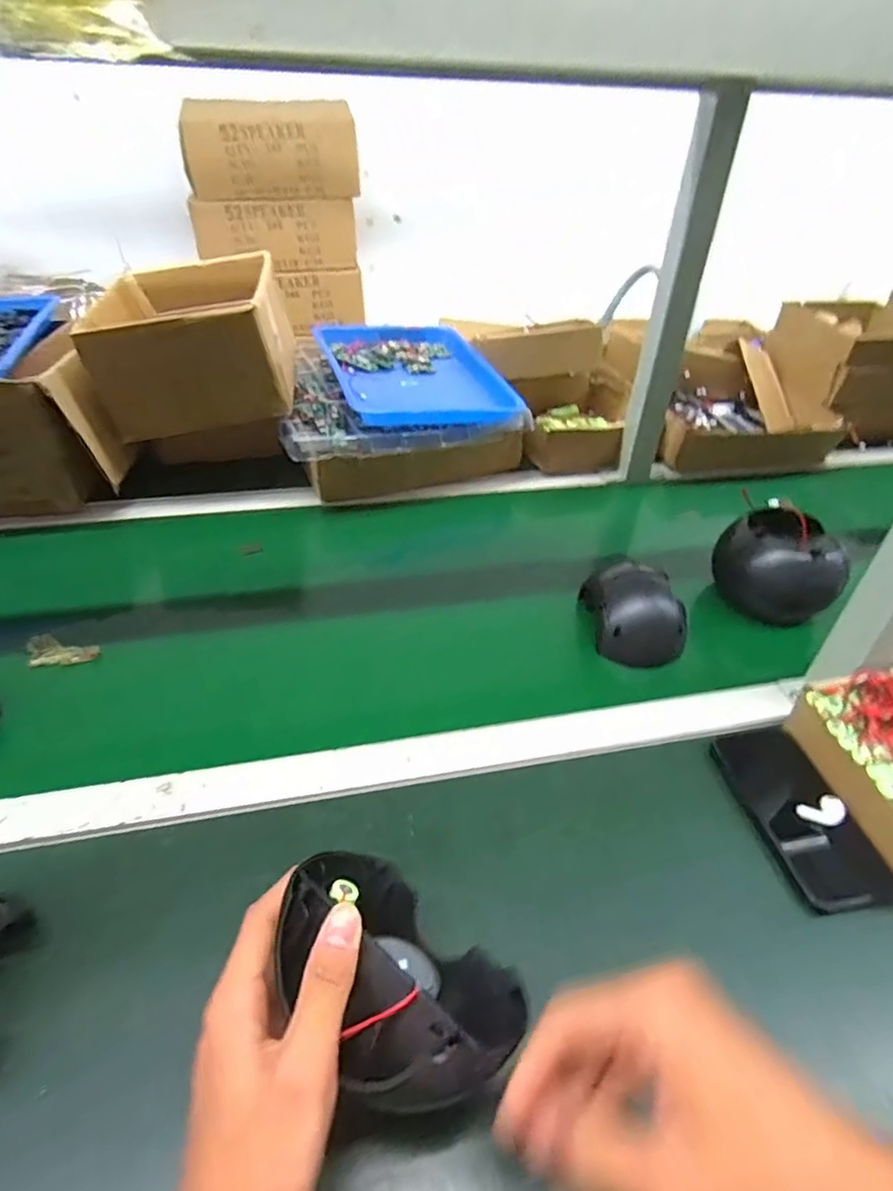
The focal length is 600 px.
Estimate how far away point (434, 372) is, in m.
0.913
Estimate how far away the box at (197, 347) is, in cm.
85.4
